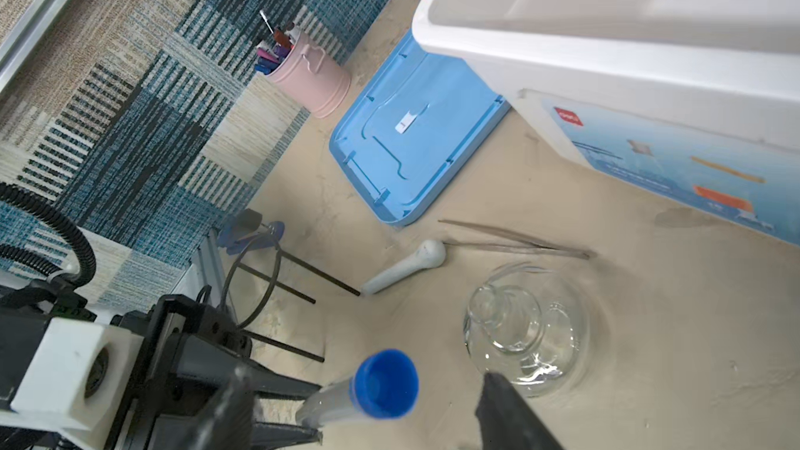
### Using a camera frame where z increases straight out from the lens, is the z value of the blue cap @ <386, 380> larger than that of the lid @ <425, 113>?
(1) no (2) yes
1

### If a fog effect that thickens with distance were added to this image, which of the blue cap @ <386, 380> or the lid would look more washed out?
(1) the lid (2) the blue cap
1

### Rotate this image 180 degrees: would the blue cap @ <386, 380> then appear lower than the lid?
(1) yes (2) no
2

